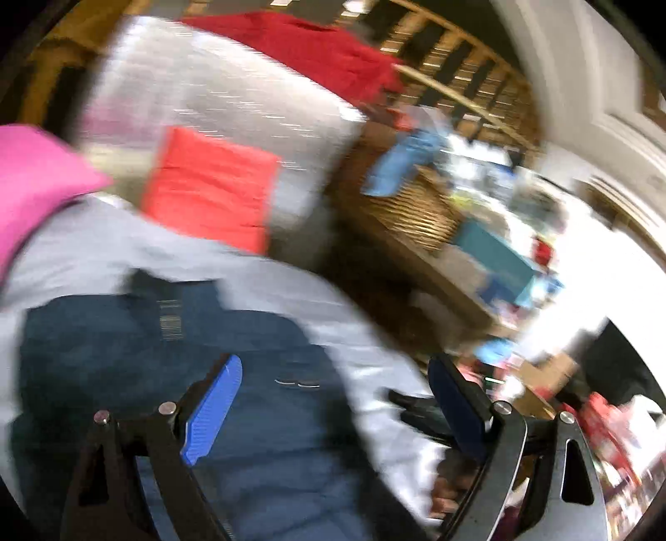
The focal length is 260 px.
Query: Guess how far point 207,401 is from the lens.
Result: 7.6 centimetres.
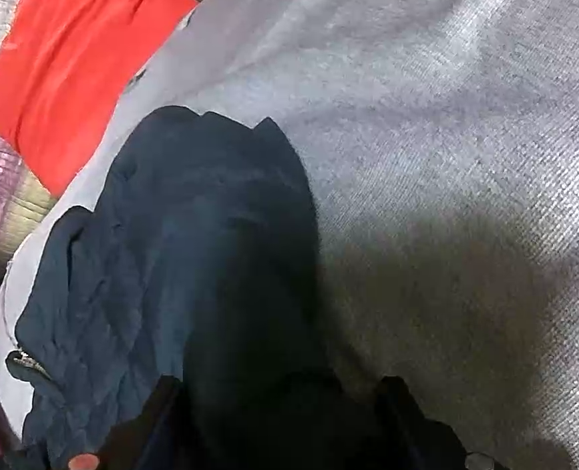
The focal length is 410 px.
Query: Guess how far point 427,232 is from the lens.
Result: 11.1 centimetres.
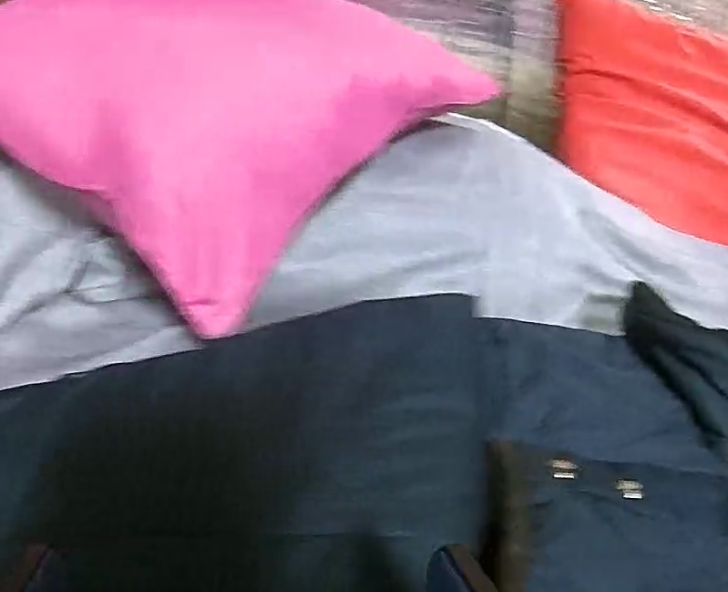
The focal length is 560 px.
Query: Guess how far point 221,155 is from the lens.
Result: 31.9 centimetres.
